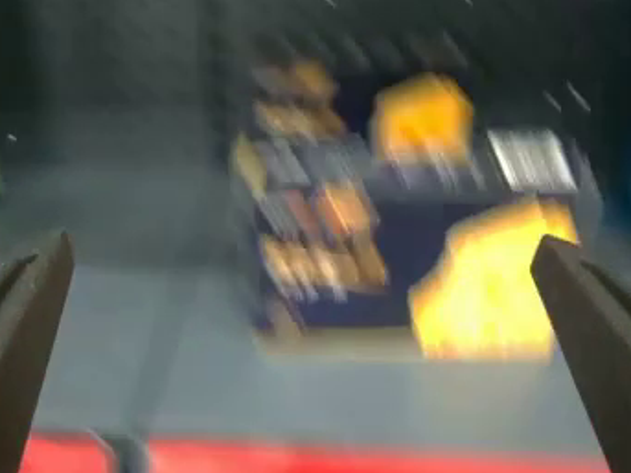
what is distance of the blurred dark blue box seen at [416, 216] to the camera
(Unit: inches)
~12.4 inches.
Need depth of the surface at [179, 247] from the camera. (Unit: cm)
~42.0 centimeters.
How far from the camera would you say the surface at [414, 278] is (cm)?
~32.9 centimeters.
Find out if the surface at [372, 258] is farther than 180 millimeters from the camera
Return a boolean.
True
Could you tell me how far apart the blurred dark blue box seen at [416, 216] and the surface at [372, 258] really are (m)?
~0.032 meters.
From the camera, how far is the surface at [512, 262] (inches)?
~12.8 inches.
